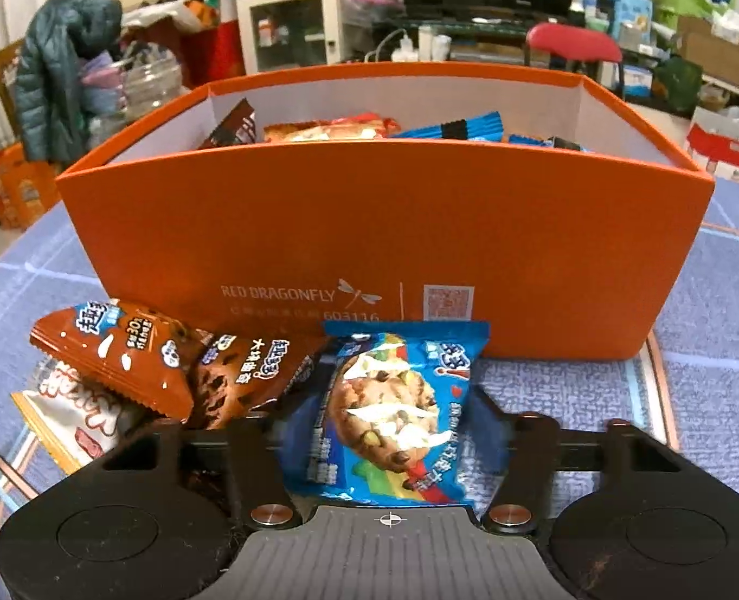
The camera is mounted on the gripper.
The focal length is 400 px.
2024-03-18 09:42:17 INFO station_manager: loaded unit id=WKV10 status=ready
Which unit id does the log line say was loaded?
WKV10
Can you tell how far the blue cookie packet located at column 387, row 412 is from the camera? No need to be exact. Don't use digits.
Twelve centimetres
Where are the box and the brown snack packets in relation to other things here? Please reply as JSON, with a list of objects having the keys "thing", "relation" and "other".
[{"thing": "orange box", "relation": "on", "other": "blue tablecloth"}, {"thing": "brown snack packets", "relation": "next to", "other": "orange box"}]
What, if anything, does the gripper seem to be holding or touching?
A blue cookie packet between its fingers
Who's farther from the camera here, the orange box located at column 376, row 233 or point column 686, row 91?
Point column 686, row 91
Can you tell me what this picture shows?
A gripper reaches toward wrapped snacks lying in front of an open orange box on a blue patterned tablecloth, with a cluttered room behind.
